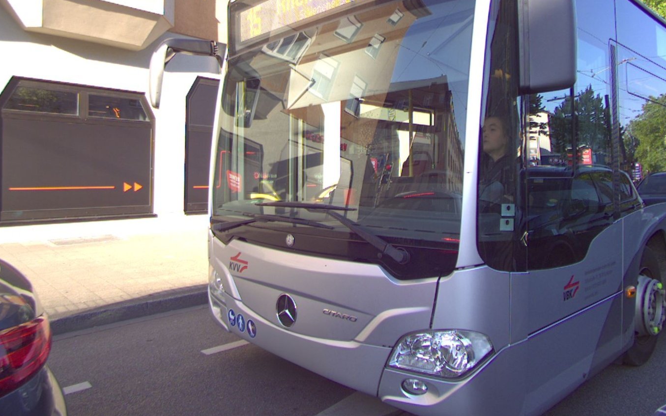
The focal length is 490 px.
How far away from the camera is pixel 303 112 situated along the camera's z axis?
4764 millimetres

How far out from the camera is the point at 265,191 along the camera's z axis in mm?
4357

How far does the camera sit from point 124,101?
10370 millimetres

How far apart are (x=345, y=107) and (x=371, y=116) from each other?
145 centimetres

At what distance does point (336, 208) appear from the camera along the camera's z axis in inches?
123

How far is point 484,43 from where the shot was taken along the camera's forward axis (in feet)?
9.34

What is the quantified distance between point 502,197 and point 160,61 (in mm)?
2690

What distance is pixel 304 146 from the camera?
15.6ft

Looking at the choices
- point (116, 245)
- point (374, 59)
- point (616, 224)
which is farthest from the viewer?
point (116, 245)

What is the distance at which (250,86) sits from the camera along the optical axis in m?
4.10

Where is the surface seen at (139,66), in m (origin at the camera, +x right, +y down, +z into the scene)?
(-3.86, -2.72, 9.24)

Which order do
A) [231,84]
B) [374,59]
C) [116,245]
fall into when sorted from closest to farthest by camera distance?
[374,59] → [231,84] → [116,245]

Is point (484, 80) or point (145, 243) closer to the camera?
point (484, 80)

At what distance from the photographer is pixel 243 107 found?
13.6ft

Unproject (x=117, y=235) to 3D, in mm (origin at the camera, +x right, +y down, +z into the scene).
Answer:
(-4044, 514, 8867)

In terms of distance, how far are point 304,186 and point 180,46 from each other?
1.72 metres

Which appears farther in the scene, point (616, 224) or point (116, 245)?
point (116, 245)

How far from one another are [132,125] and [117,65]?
1.16 meters

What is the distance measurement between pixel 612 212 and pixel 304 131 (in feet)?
8.43

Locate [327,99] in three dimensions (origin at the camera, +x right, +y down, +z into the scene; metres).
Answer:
(-0.04, -0.69, 3.22)

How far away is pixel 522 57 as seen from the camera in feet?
7.78

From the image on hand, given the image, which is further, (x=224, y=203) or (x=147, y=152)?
(x=147, y=152)

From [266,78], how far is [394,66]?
1.64 m
